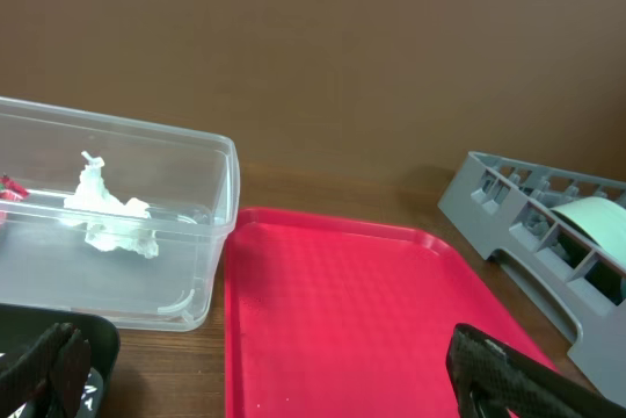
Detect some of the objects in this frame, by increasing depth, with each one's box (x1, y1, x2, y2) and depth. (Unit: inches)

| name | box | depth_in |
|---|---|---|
| crumpled white tissue | [64, 151, 159, 259] | 9.9 |
| red tray | [225, 209, 553, 418] | 13.8 |

